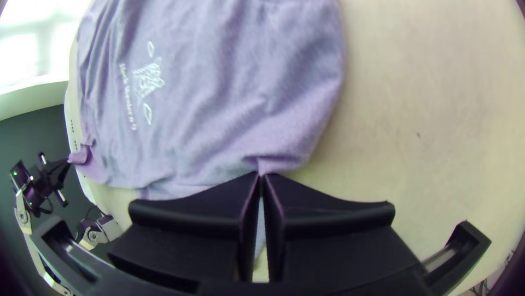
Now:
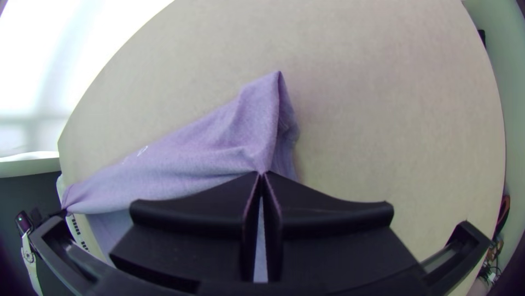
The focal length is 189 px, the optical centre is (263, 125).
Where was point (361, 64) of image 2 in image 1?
out of view
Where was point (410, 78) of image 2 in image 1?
out of view
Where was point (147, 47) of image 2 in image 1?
out of view
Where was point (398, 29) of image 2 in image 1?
out of view
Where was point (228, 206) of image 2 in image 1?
on the gripper
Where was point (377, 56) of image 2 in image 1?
out of view
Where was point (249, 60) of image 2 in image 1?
out of view
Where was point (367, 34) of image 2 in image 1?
out of view
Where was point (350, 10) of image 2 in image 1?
out of view
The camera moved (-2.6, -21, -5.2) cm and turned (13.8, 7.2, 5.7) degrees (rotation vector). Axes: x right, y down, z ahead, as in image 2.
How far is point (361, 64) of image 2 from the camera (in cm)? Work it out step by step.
In image 1: out of view, so can't triangulate
Depth by eye: about 14.9 cm
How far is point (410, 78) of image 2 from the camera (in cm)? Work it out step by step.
In image 1: out of view, so can't triangulate
Depth by eye: about 13.5 cm
